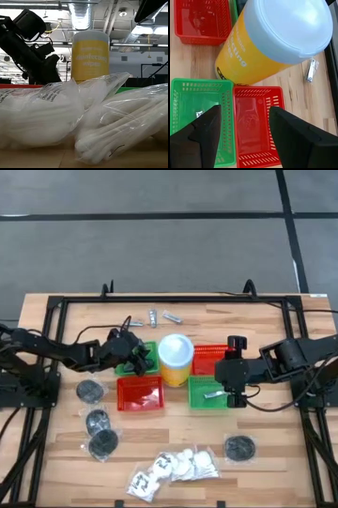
The camera is separated from the red basket located at (256, 116) by three hundred fifty-nine millimetres.
The spot at pixel (193, 99) lies at roughly three hundred three millimetres from the camera.
Given the spot at pixel (264, 103) and the spot at pixel (221, 40), the farther one from the lens is the spot at pixel (264, 103).
